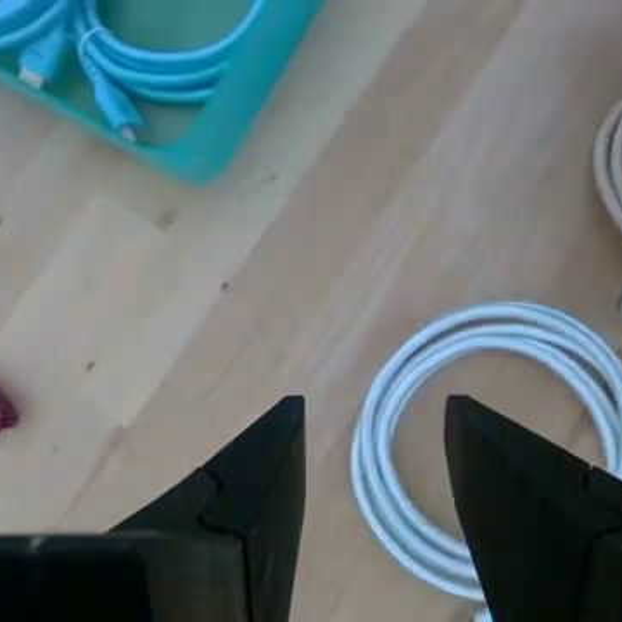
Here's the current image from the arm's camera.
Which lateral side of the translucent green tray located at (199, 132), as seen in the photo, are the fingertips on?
right
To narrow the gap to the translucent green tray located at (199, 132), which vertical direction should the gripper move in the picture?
up
